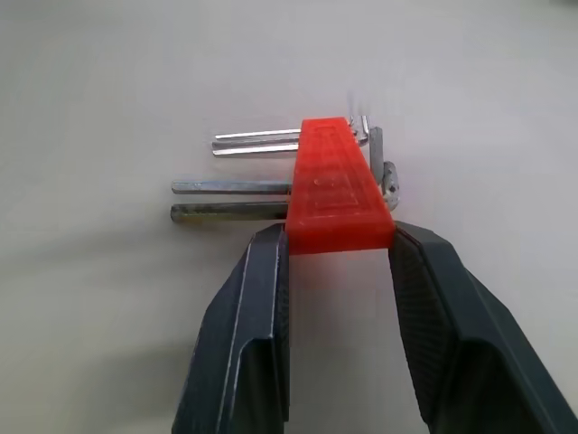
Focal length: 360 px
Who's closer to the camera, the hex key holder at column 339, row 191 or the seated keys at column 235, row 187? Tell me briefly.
The hex key holder is closer.
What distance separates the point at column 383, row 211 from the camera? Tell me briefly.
Roughly 9.3 cm.
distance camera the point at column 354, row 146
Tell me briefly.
Somewhere near 12.1 cm.
